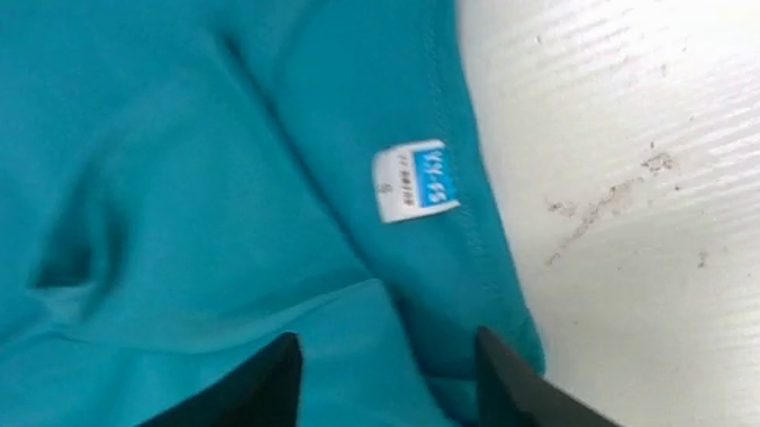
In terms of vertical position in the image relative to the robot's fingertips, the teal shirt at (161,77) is further up.
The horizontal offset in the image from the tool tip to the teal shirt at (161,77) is 0.091 m left.
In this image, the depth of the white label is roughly 0.214 m.
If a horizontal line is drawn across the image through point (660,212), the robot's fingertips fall below it.
